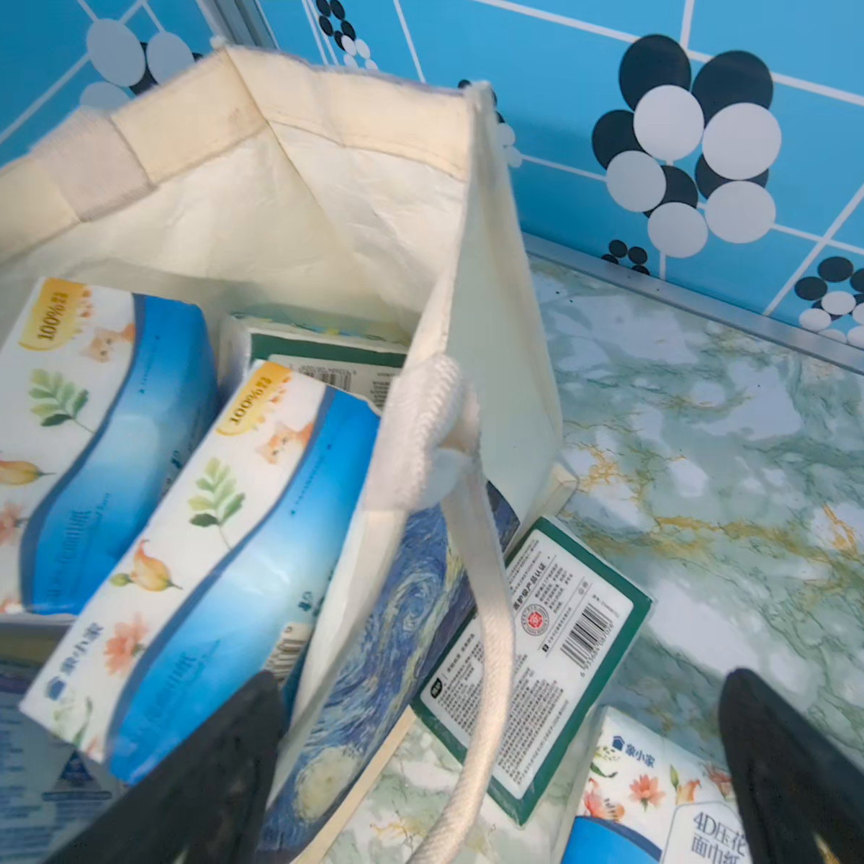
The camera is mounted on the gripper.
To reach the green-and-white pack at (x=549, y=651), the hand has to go right.
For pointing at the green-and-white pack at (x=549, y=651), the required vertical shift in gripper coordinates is down.
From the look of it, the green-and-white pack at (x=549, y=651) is 294 millimetres from the camera.
